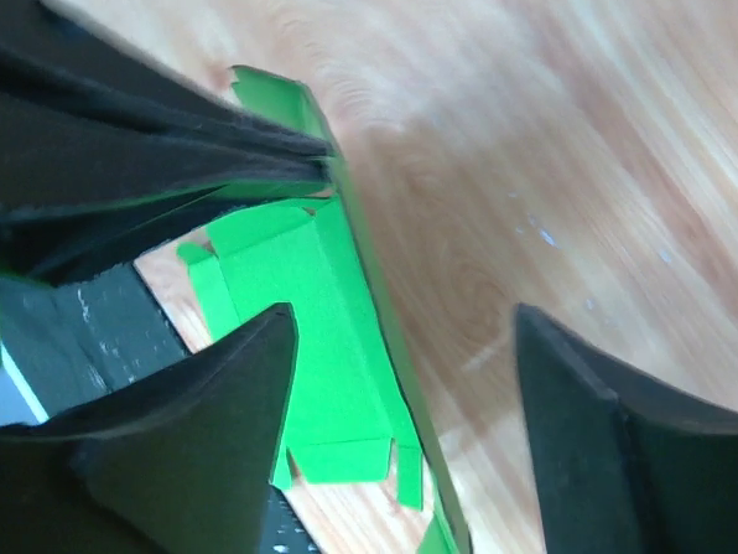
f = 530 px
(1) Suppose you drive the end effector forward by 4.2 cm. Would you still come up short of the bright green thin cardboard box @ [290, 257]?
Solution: yes
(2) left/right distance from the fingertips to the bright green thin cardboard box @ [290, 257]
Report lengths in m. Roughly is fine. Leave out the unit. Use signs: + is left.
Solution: 0.06
